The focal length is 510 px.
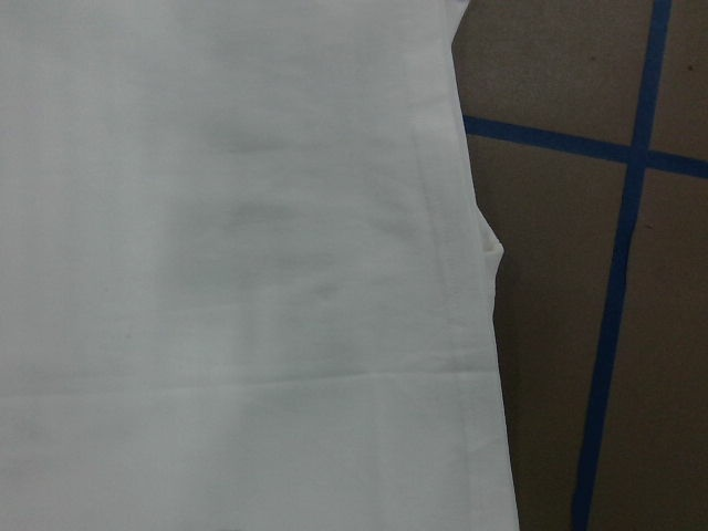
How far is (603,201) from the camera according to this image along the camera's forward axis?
27.9 centimetres

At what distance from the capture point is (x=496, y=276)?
10.86 inches

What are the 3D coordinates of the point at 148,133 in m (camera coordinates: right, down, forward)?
(-0.110, -0.070, 0.273)

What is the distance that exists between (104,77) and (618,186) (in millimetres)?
287

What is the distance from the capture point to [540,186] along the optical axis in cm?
28.1

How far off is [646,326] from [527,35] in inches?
6.83

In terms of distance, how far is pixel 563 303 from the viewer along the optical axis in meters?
0.274

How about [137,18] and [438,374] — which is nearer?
[438,374]

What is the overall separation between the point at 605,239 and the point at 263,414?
0.203 metres

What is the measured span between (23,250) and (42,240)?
0.039 ft

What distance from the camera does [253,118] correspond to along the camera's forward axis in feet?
0.892

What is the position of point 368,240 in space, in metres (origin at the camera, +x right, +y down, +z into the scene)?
(0.007, -0.012, 0.267)

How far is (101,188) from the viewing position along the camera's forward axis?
0.272 metres

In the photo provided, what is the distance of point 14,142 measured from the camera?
0.277 metres

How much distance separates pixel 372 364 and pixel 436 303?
45mm

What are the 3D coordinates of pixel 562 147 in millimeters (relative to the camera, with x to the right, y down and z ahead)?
(114, -64, 283)

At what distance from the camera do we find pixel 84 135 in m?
0.275

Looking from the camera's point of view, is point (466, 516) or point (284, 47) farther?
point (284, 47)

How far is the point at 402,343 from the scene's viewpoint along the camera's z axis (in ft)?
0.861

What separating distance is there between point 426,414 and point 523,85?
0.187 meters
